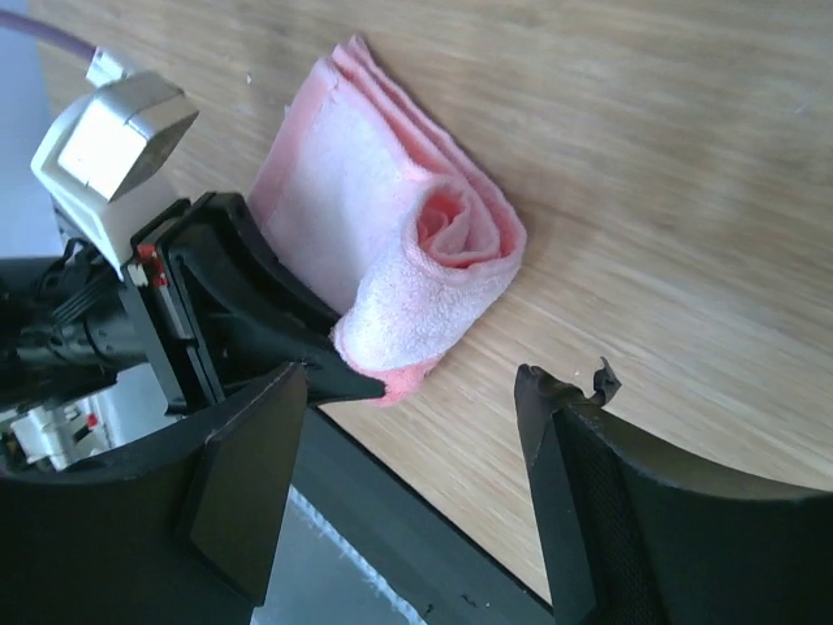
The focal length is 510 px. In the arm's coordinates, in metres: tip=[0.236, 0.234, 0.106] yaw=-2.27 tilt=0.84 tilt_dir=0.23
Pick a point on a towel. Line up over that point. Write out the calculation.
Towel: pixel (368, 201)
Spot straight below the gripper: (560, 289)
Offset right in the picture ≈ -0.096 m
Offset up in the picture ≈ 0.026 m
Picture right, in the arm's axes = (cos(yaw), sin(yaw)) = (cos(-2.27), sin(-2.27)) = (-0.644, -0.765)
Picture up, in the arm's axes = (-sin(yaw), cos(yaw)) = (0.765, -0.644)
Move = offset right · picture right + offset up · picture up = -0.096 · (-0.644, -0.765) + 0.026 · (0.765, -0.644) = (0.082, 0.057) m
Target = tip + move = (0.236, 0.234) + (0.082, 0.057) = (0.318, 0.291) m
Distance to move = √(0.082² + 0.057²) = 0.100 m
Lined up to begin with (within 0.02 m)? 0.100 ≥ 0.02, so no
